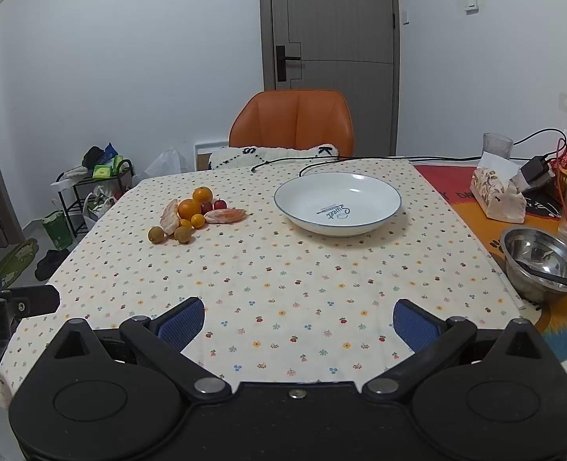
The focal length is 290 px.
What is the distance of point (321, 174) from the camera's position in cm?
55.0

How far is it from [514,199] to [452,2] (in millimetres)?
1130

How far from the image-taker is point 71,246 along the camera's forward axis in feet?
6.10

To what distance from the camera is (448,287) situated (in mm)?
315

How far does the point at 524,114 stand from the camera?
0.68m

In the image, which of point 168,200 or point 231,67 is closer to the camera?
point 168,200

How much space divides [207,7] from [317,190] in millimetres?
1664

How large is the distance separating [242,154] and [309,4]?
121.2 cm

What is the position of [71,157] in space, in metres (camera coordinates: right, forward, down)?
(-1.668, 1.828, -0.564)

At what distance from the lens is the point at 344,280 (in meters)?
0.35

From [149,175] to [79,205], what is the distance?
890 millimetres

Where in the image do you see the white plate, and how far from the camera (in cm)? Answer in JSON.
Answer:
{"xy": [337, 206], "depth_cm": 50.1}

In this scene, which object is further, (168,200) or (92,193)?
(92,193)

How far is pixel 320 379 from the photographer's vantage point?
0.24 m

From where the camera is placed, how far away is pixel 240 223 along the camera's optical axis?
0.48 metres

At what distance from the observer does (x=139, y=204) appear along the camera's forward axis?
586mm

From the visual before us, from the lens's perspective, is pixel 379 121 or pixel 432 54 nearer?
pixel 432 54

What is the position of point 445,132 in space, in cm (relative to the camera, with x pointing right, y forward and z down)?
(78.3, 122.8, -47.6)
